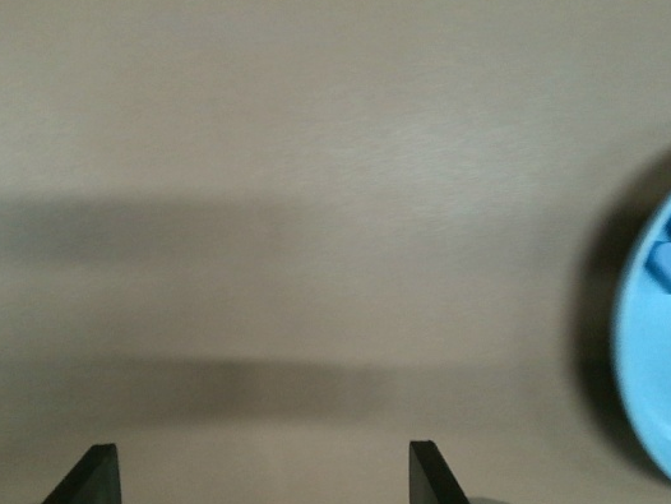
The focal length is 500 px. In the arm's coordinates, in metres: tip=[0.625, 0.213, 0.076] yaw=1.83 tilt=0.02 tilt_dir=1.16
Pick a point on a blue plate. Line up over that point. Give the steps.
Blue plate: at (658, 310)
Where the gripper would land: (271, 369)
Offset right in the image ≈ 0.191 m
Offset up in the image ≈ 0.027 m
Image right, in the arm's axes = (cos(yaw), sin(yaw)) = (cos(1.83), sin(1.83)) = (-0.256, 0.967)
Image up, in the arm's axes = (-sin(yaw), cos(yaw)) = (-0.967, -0.256)
Move = offset right × image right + offset up × image up = 0.191 × (-0.256, 0.967) + 0.027 × (-0.967, -0.256) = (-0.075, 0.178) m
New position = tip + move = (0.625, 0.213) + (-0.075, 0.178) = (0.550, 0.391) m
Distance to move = √((-0.075)² + 0.178²) = 0.193 m
Lined up before moving (within 0.02 m)? 0.193 ≥ 0.02, so no
